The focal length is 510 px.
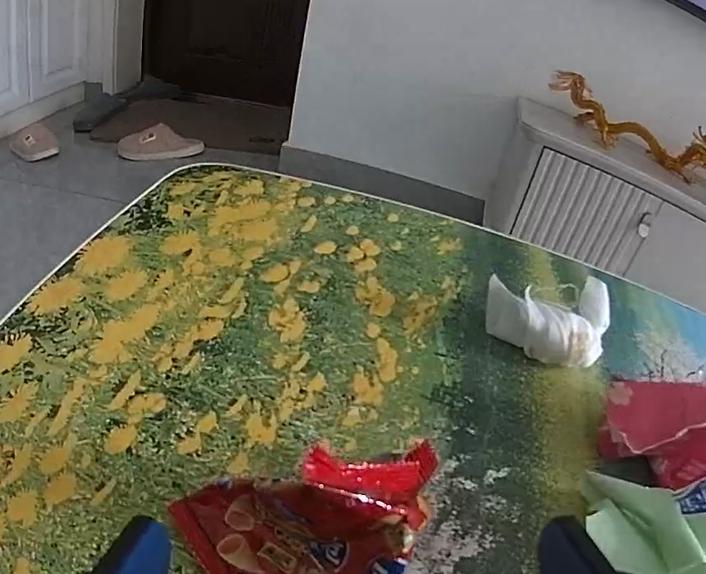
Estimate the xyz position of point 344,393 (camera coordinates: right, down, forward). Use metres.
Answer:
(-0.004, 0.047, 0.224)

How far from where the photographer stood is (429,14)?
1152 mm

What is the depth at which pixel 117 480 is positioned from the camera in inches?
6.61

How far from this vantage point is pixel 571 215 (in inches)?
40.72

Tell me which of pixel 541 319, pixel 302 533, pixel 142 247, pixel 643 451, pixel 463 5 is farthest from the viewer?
pixel 463 5

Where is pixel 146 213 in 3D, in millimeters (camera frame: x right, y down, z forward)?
(-138, -53, 323)

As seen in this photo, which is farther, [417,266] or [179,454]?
[417,266]

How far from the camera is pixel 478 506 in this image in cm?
18.6

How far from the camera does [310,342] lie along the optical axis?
0.810ft

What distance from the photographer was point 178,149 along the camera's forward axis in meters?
1.507

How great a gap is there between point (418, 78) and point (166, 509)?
1.284 metres

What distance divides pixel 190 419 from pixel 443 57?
48.49 inches

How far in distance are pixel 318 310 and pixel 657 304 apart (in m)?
0.270

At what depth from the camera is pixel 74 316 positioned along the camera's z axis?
23.6 cm

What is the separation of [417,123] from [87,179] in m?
0.948

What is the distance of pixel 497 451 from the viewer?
0.210 metres

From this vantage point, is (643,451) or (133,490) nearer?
(133,490)

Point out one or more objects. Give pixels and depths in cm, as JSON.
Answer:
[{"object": "picture-printed table", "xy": [164, 282], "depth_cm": 26.8}, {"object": "TV cabinet", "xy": [696, 243], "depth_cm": 96.4}, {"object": "white wad", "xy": [542, 321], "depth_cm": 24.9}, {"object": "red snack bag", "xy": [313, 567], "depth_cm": 13.4}]
